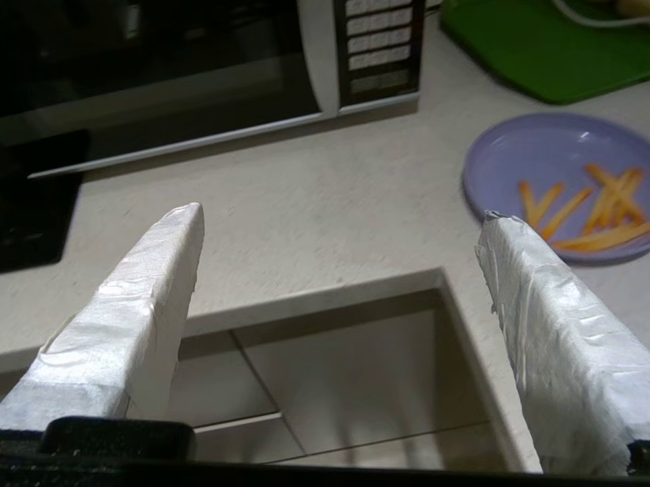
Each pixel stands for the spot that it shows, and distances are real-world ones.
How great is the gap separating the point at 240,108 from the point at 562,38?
1.491 feet

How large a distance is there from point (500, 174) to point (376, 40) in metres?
0.19

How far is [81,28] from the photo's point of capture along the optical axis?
397mm

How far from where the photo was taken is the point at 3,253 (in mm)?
465

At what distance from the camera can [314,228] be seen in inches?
17.38

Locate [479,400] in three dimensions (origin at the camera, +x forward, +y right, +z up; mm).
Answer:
(372, 129, -132)

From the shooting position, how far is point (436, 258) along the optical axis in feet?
1.35

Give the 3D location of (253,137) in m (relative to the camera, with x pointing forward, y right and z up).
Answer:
(0.532, -0.088, 0.130)

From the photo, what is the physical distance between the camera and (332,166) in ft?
1.61

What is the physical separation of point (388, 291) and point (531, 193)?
7.00 inches

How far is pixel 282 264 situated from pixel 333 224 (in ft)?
0.22

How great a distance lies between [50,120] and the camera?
18.17 inches

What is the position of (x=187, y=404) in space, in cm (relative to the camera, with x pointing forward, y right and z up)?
(59.1, -19.1, -22.3)

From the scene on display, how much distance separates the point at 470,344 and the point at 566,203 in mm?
183

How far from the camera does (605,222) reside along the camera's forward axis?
0.41 metres

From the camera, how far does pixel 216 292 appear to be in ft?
1.34

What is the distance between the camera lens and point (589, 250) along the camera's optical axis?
15.48 inches

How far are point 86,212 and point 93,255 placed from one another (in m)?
0.07
